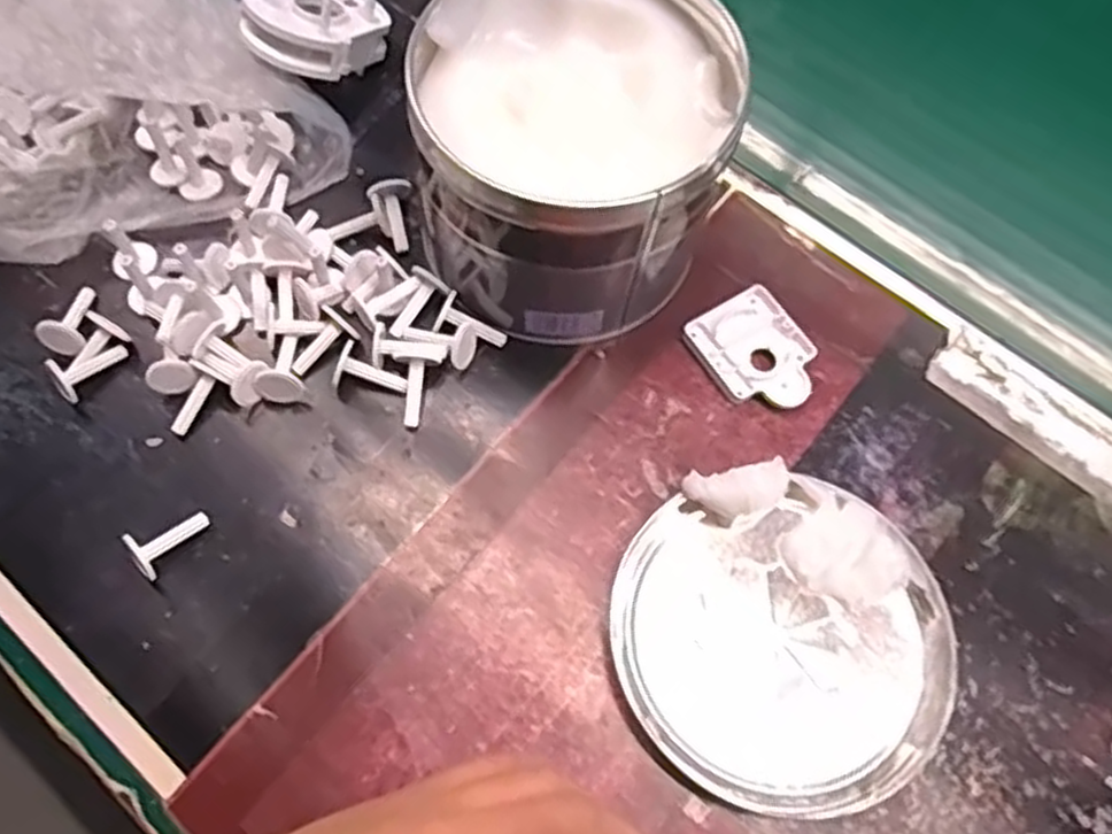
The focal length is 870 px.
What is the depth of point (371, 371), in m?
0.37
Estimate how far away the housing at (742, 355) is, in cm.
38.8
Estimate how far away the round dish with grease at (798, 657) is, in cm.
33.8
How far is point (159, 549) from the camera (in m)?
0.35
